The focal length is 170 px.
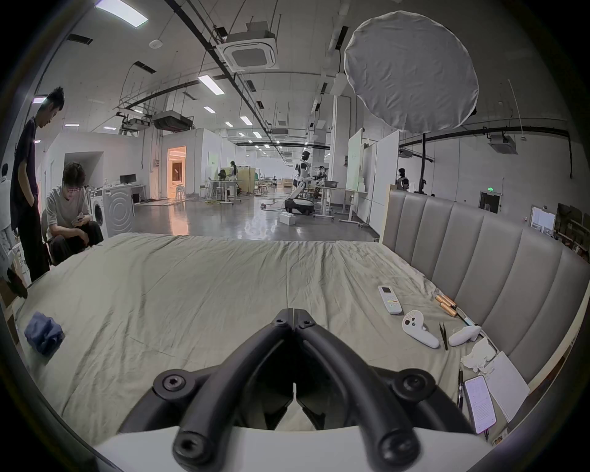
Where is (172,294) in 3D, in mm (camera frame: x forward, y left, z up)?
(448, 390, -186)

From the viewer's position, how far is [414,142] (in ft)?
20.973

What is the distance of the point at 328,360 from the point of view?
6.1cm

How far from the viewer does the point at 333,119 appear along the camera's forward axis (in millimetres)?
5081

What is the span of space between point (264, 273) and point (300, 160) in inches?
148.44

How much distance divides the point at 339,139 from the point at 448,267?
5748 mm

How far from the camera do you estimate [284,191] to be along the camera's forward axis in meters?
6.405

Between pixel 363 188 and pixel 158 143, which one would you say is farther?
pixel 158 143

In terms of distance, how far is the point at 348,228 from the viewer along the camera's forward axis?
10.997 ft

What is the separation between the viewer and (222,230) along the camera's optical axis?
280.2 cm

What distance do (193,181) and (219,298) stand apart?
703.9 centimetres

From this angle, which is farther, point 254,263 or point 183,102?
point 183,102

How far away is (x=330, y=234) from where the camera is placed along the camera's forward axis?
9.227 ft

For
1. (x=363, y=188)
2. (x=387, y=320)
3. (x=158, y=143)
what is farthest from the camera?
(x=158, y=143)

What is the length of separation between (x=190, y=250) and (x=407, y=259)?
42.75 inches

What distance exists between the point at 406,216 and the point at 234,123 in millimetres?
7859

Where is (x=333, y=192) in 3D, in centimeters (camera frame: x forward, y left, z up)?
(515.1, -116.3, 134.9)

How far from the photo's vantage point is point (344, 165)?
5272mm

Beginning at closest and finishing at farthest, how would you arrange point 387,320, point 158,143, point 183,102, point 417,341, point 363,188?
point 417,341
point 387,320
point 363,188
point 183,102
point 158,143

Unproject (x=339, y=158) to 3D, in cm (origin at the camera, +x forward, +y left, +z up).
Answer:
(524.1, -144.6, 256.2)

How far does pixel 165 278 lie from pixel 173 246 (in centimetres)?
33.6

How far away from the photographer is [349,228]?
11.045ft

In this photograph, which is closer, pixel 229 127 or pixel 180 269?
pixel 180 269
